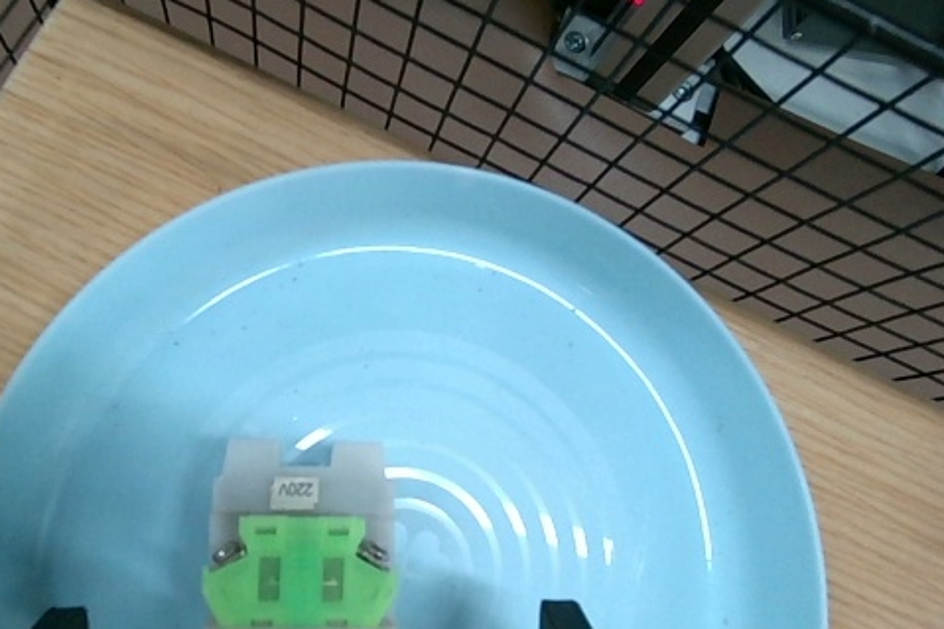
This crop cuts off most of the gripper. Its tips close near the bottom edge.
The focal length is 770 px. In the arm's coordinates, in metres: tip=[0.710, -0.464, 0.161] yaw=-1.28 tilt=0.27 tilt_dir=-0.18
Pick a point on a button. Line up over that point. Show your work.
Button: at (298, 592)
Spot straight below the gripper: (318, 620)
Error right in the picture ≈ -0.004 m
Error up in the picture ≈ 0.010 m
Picture right, in the arm's axes = (cos(yaw), sin(yaw)) = (cos(-1.28), sin(-1.28)) = (0.287, -0.958)
Picture up, in the arm's axes = (-sin(yaw), cos(yaw)) = (0.958, 0.287)
Move = error right × picture right + error up × picture up = -0.004 × (0.287, -0.958) + 0.010 × (0.958, 0.287) = (0.008, 0.007) m
Goal = tip + move = (0.710, -0.464) + (0.008, 0.007) = (0.718, -0.457) m
Length of the move = √(0.008² + 0.007²) = 0.011 m
Lined up before moving (within 0.02 m)? 0.011 < 0.02, so yes
